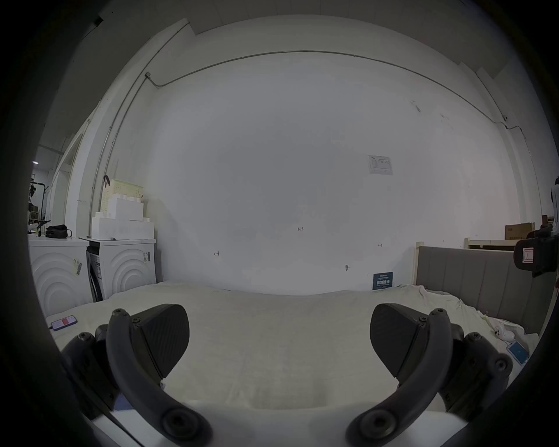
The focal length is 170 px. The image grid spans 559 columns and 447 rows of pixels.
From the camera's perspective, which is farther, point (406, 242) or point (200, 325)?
point (406, 242)

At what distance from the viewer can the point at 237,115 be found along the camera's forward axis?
4.222 ft

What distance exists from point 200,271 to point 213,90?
1903 mm

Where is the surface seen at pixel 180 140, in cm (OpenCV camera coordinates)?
(-101.9, -85.7, 134.6)

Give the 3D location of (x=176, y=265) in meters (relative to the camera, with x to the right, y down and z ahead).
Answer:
(-0.925, 0.367, 1.257)

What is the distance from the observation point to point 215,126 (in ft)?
4.285

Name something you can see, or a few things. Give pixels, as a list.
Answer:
- phone [64,321]

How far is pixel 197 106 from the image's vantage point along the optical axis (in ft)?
4.458

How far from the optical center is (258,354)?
0.438m

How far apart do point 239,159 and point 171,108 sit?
138.1 centimetres

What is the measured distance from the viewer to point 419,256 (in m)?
0.931

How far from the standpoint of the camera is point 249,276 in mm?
1178

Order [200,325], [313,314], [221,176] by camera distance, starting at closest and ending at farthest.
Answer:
[200,325] → [313,314] → [221,176]

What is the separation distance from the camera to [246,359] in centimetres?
40.9

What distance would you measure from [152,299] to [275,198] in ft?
3.527

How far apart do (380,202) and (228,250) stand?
122.3cm

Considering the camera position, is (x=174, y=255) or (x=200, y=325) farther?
(x=174, y=255)

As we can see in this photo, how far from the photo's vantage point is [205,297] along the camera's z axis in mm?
906
